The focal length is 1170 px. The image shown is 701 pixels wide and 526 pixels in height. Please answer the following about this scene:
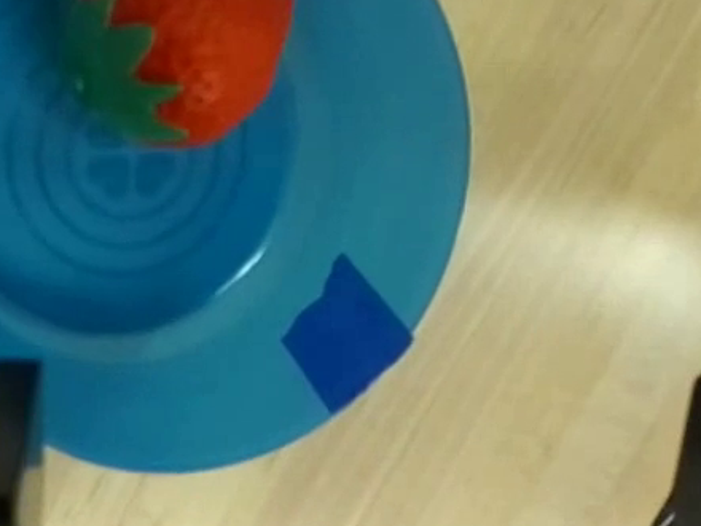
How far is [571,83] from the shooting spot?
1.086ft

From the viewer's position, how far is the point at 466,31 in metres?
0.311

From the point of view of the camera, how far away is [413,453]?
0.332 meters

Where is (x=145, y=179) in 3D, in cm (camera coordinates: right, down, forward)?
(-4.8, -2.0, 27.0)

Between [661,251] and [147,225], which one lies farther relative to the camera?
[661,251]

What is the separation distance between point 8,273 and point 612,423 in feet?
0.634

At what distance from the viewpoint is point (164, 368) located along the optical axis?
0.885 ft

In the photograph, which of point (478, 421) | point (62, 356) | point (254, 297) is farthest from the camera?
point (478, 421)

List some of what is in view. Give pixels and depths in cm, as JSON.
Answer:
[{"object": "round blue plastic bowl", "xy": [383, 139], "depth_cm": 27.1}, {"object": "brightly lit tabletop", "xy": [661, 257], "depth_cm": 36.1}]

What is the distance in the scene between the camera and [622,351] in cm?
36.1

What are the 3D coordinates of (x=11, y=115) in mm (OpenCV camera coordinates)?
(-75, -33, 251)

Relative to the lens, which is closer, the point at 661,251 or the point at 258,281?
the point at 258,281

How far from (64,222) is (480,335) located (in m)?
0.127

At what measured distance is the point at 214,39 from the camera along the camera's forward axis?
0.735 feet

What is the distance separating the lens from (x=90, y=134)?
10.22 inches

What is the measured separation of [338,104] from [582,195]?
0.095 meters

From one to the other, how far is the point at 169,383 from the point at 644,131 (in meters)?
0.161

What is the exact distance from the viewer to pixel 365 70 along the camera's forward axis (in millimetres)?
266
